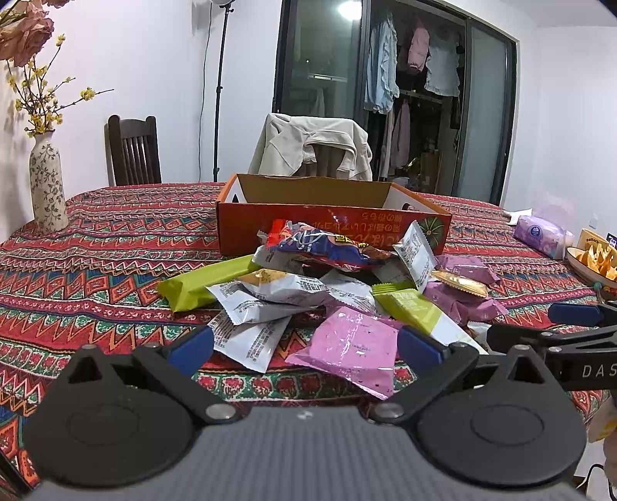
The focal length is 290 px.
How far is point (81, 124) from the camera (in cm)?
55.8
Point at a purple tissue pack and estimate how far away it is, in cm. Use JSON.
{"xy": [542, 235], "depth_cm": 47.7}
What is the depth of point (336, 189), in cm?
56.4
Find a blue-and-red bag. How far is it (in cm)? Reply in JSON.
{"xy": [328, 247], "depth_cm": 27.4}
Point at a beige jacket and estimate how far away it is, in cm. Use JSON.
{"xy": [312, 148], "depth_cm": 127.6}
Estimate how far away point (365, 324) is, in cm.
22.6
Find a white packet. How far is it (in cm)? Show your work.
Position in the image: (249, 339)
Opposite edges: (214, 317), (277, 346)
Size in the image = √((277 − 214)² + (346 − 317)²) = 69 px
Physical size ≈ 5.5 cm
Depth = focal length × physical size ÷ size in the image = 290 × 5.5 ÷ 69 = 23.1 cm
